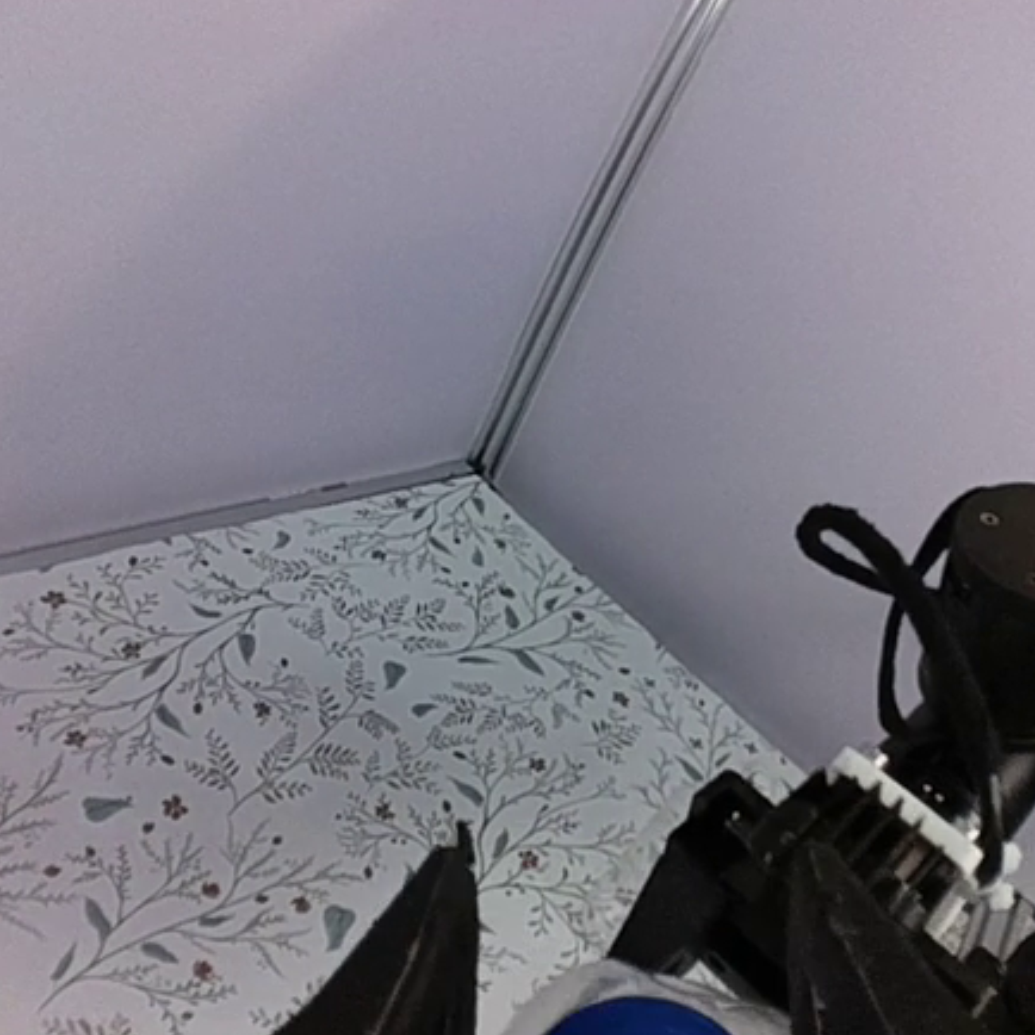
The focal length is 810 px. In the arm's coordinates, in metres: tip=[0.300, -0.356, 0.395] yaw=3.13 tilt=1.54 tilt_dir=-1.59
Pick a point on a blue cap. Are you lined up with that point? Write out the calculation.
Blue cap: pixel (633, 1021)
Spot straight below the gripper: below the image
Gap right in the image ≈ 0.005 m
Gap up in the image ≈ -0.016 m (as if seen from straight overhead; perspective puts the point's pixel above the landing spot)
Image right, in the arm's axes = (cos(yaw), sin(yaw)) = (cos(3.13), sin(3.13)) = (-1.000, 0.012)
Image up, in the arm's axes = (-sin(yaw), cos(yaw)) = (-0.012, -1.000)
Move = gap right × image right + gap up × image up = 0.005 × (-1.000, 0.012) + (-0.016) × (-0.012, -1.000) = (-0.005, 0.016) m
Goal = tip + move = (0.300, -0.356) + (-0.005, 0.016) = (0.295, -0.340) m
Distance to move = √((-0.005)² + 0.016²) = 0.017 m
Lined up (within 0.02 m)? 0.017 < 0.02, so yes
